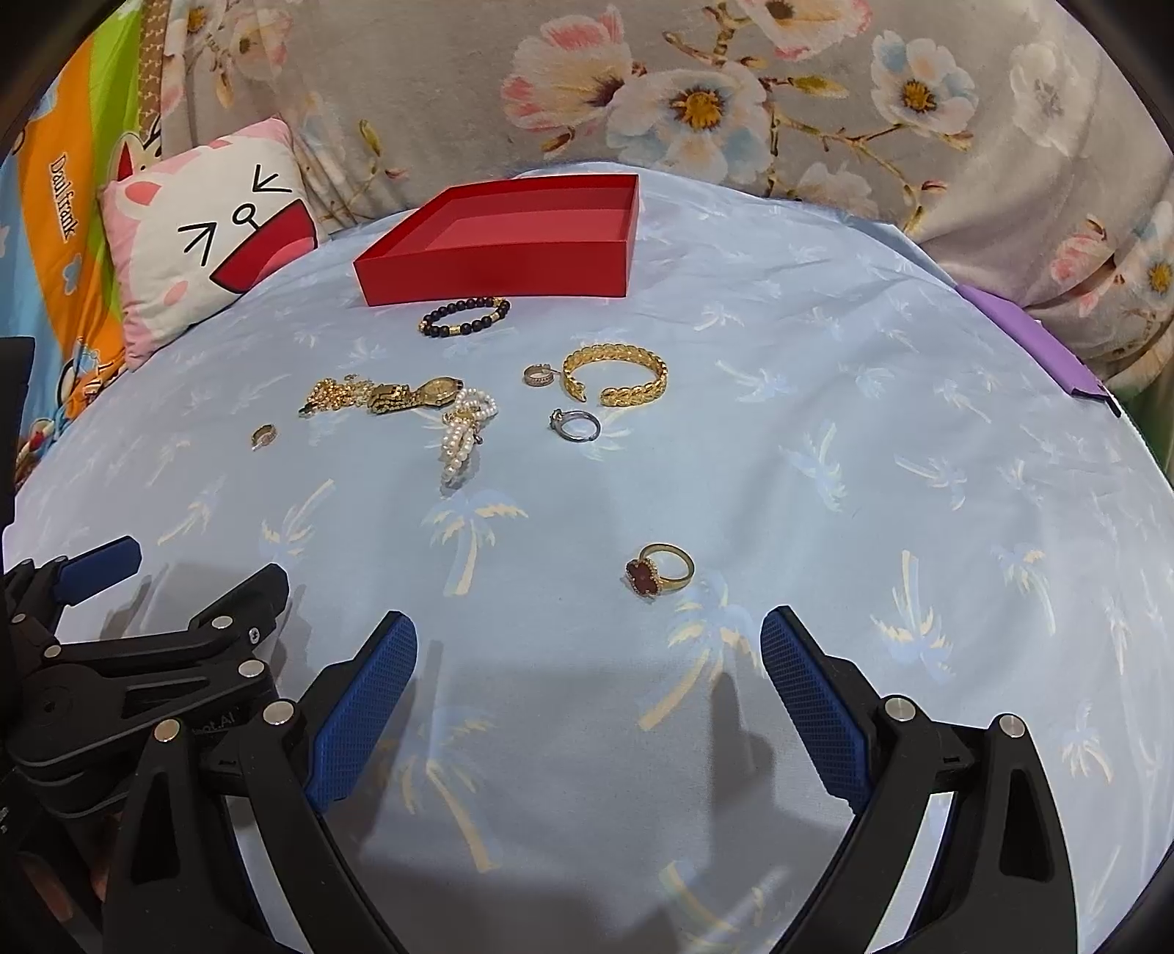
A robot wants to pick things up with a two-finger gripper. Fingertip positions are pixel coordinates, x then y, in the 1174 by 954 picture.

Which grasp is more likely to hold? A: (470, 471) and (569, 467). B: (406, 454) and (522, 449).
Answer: B

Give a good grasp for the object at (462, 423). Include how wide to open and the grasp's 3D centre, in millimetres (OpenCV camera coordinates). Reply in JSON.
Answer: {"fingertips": [[431, 433], [504, 429]], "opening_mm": 37, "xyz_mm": [-59, -30, 213]}

